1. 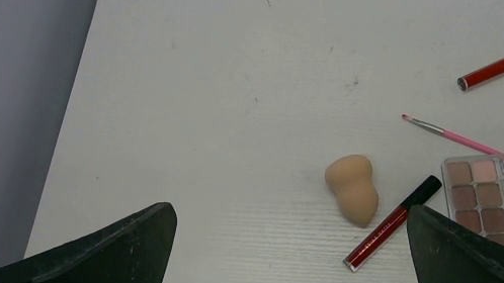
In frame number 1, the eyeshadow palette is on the right.
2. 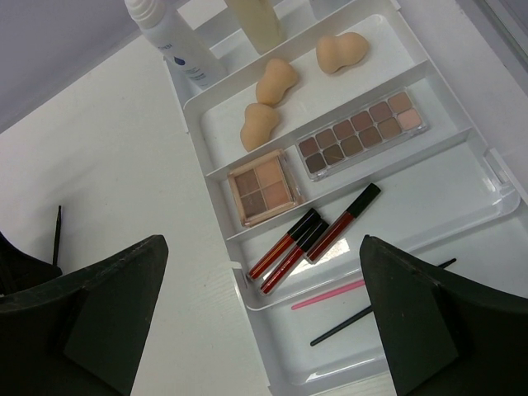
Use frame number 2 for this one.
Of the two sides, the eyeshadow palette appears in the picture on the right.
